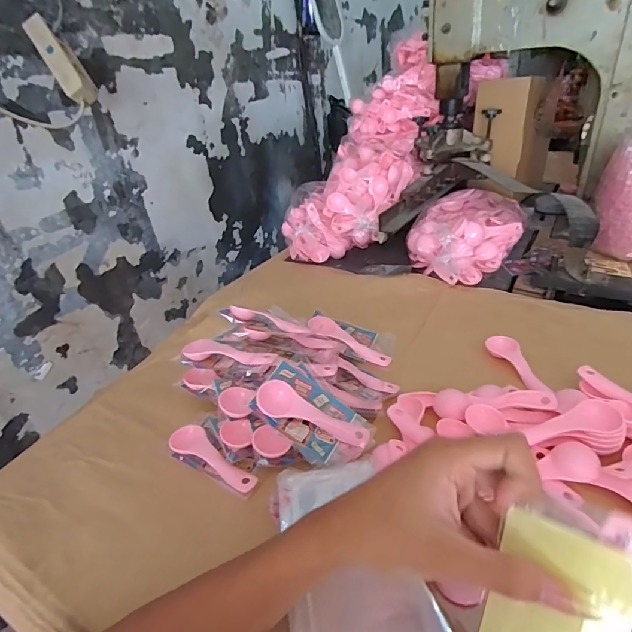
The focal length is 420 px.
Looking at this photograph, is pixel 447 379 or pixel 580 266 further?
pixel 580 266

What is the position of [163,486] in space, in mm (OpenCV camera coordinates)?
(-144, 160, 394)

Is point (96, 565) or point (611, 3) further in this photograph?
point (611, 3)

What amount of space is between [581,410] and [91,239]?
993 mm

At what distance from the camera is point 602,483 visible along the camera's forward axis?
0.342 metres

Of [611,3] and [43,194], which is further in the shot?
[43,194]

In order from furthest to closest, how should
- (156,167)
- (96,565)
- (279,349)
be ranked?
(156,167), (279,349), (96,565)

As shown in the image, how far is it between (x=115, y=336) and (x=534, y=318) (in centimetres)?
94.0

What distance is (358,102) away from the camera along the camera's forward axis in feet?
3.450

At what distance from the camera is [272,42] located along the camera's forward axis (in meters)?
1.287

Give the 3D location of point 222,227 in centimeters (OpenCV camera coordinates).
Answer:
(-28.7, -27.0, 128.5)

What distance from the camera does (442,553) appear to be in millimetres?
220

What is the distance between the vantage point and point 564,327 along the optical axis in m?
0.557

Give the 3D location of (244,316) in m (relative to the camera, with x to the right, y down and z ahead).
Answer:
(-0.087, 0.001, 0.508)

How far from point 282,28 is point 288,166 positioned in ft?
1.333

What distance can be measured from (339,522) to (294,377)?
0.186 metres

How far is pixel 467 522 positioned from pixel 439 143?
2.588 feet

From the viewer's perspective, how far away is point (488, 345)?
1.644ft

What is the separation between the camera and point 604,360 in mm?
504

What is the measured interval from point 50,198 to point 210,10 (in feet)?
2.122

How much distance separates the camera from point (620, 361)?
0.498 meters

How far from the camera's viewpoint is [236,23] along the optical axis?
116.5cm

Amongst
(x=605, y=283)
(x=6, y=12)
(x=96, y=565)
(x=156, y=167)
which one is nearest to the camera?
(x=96, y=565)
